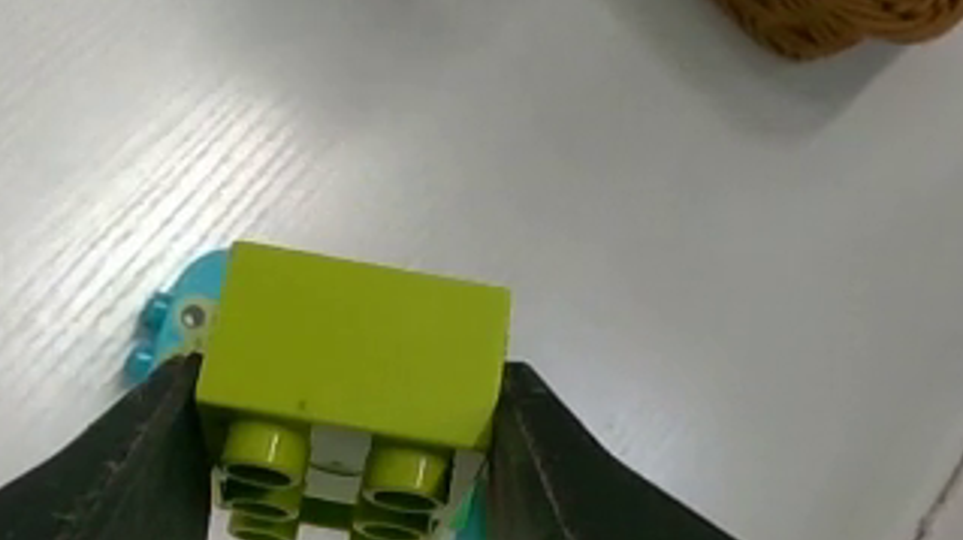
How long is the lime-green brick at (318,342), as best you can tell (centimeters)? 3.1 cm
